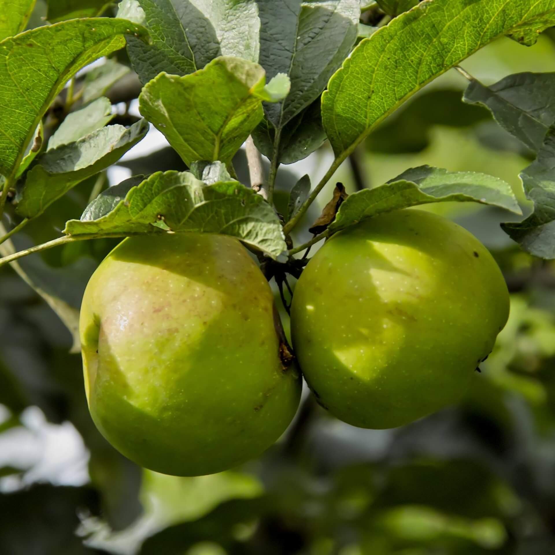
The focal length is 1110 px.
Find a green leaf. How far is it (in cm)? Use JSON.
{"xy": [183, 211], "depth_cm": 33.6}
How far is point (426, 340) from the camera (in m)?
0.351
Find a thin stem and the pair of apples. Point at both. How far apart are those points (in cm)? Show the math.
Thin stem: at (312, 196), depth ≈ 37.7 cm
Pair of apples: at (229, 336), depth ≈ 34.9 cm
Gap in the image plane ≈ 5.3 cm
Depth gap = 37.7 - 34.9 = 2.8 cm
Distance = √(gap in the image plane² + depth gap²) = √(5.3² + 2.8²) = 6.0 cm
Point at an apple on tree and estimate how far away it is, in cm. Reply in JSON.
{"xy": [185, 353], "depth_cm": 34.2}
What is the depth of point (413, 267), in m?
0.355
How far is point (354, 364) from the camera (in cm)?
35.5
